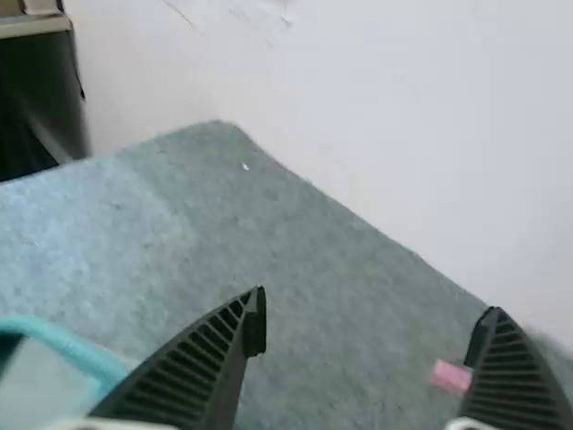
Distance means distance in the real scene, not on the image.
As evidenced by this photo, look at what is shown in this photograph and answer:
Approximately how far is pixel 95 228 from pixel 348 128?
0.952 ft

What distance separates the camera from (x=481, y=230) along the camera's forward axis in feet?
1.315

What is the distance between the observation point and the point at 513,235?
0.379 m

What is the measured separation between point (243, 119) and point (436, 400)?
446 mm

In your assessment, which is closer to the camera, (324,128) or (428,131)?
(428,131)

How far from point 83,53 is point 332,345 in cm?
89.9

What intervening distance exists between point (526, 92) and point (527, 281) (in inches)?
6.90

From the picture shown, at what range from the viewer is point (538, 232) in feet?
1.180

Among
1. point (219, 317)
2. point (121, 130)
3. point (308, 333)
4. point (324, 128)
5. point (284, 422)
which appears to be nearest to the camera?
point (219, 317)

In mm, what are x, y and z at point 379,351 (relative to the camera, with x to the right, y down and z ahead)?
(80, 118, 362)

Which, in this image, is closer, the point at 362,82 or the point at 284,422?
the point at 284,422

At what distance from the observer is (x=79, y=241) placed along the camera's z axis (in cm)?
41.9

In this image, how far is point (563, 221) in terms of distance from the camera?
0.341 meters

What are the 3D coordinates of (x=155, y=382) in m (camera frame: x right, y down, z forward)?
(-0.027, 0.035, 0.089)

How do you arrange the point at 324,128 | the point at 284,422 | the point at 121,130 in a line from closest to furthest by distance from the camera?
the point at 284,422 → the point at 324,128 → the point at 121,130

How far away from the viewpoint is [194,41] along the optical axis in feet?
2.054

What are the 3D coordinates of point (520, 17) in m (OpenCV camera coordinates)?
(0.170, -0.144, 0.302)

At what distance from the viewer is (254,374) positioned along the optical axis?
1.106ft

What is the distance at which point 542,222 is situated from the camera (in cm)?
35.3

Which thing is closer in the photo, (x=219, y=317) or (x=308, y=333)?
(x=219, y=317)

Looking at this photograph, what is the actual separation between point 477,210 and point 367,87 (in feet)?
0.539

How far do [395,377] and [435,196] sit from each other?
0.599 feet

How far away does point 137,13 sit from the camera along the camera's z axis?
713 mm
